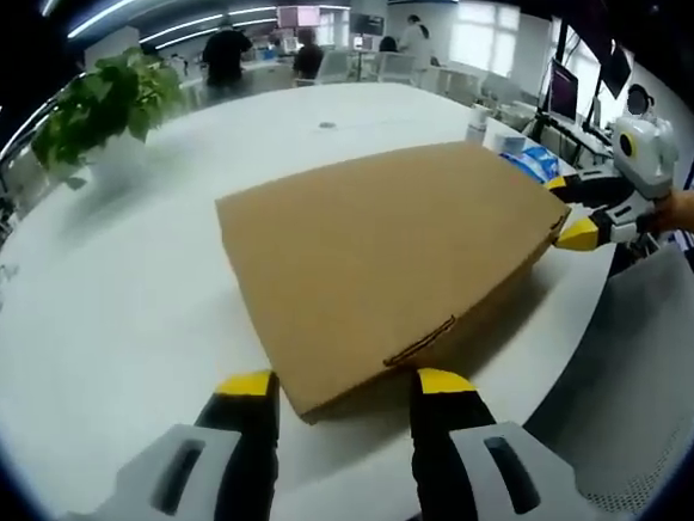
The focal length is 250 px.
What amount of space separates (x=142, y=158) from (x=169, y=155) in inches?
5.21

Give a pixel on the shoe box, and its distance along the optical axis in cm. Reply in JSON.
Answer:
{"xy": [391, 267], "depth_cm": 12.3}

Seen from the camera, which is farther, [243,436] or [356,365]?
[356,365]

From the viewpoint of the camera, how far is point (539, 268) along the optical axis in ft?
0.81

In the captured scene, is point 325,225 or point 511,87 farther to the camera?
point 511,87

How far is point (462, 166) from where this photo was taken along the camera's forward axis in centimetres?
20.1

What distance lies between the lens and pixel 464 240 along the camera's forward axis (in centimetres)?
13.8

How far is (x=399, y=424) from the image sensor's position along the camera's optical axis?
14.9 cm

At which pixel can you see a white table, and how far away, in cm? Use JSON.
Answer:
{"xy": [134, 299], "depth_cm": 20.2}

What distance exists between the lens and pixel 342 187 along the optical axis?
16.9 centimetres

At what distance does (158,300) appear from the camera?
8.08 inches

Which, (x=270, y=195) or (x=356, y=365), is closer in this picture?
(x=356, y=365)

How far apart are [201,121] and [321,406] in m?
0.87

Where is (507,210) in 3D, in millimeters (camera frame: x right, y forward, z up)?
(124, 164, 38)

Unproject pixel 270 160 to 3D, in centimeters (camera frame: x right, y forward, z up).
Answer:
(-13.0, 39.3, 17.0)

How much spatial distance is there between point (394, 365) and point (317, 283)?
5.0 cm

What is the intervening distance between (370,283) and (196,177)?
0.40 meters

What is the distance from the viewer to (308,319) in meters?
0.10

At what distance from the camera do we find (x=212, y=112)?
2.249ft
